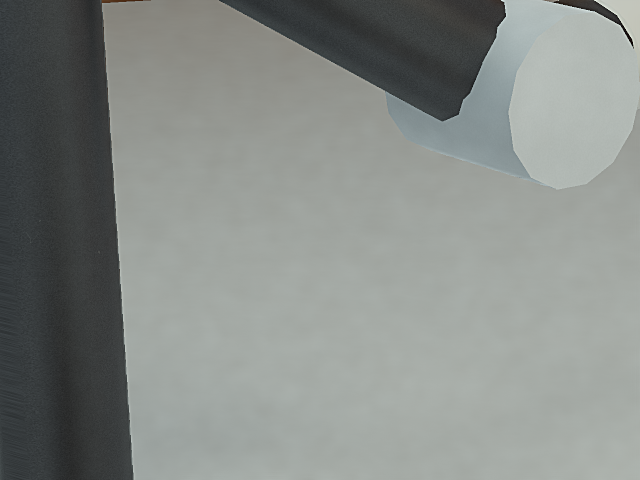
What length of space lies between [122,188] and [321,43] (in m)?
1.334

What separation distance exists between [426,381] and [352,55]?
772 millimetres

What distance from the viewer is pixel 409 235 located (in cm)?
226.3

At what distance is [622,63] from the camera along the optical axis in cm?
113.5

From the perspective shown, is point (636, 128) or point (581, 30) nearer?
point (581, 30)

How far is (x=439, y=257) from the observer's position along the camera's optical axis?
7.185 feet

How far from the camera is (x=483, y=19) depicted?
43.83 inches

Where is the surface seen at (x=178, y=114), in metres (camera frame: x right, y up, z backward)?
(-0.170, 0.151, -2.763)

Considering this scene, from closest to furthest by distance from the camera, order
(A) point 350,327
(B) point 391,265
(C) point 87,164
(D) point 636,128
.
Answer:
(C) point 87,164, (A) point 350,327, (B) point 391,265, (D) point 636,128

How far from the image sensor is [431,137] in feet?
3.810

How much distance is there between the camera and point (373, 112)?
2801 millimetres

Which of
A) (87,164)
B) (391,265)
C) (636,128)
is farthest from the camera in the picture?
(636,128)

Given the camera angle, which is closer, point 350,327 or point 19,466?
point 19,466

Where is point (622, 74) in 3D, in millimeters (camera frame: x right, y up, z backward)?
(150, 82, -1136)

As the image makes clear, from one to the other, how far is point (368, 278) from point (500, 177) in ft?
1.397

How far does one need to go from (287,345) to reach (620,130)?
31.85 inches

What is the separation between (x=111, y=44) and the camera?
3179 millimetres

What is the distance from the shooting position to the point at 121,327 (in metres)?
1.107

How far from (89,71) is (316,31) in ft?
0.367

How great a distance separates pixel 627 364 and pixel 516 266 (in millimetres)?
291

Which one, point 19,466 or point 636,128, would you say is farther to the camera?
point 636,128

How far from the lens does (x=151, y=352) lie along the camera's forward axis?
189.4 centimetres

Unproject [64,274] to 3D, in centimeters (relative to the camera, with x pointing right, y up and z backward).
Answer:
(-11.9, -1.6, -107.2)
